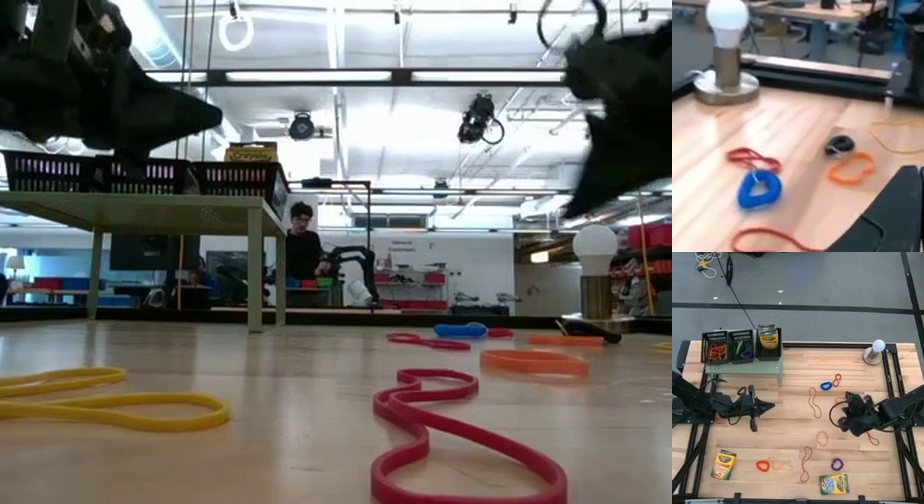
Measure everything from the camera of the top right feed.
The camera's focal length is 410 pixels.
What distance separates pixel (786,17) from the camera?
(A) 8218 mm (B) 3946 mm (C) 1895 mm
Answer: C
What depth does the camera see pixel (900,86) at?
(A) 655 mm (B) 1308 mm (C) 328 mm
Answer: A
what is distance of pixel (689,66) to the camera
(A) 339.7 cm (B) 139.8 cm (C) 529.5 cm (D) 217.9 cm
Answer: A
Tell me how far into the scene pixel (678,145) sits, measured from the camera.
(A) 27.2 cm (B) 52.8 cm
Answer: B
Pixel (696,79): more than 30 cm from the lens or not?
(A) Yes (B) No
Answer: A
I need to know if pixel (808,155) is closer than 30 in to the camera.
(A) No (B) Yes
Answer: B
